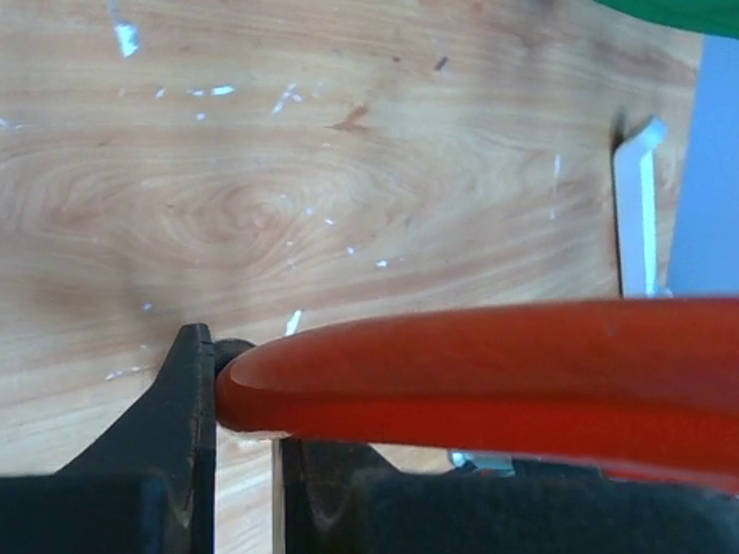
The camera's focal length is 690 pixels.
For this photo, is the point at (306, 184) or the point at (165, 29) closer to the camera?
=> point at (165, 29)
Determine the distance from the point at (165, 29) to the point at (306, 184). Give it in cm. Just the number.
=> 8.8
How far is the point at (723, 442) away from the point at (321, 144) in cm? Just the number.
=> 24.0
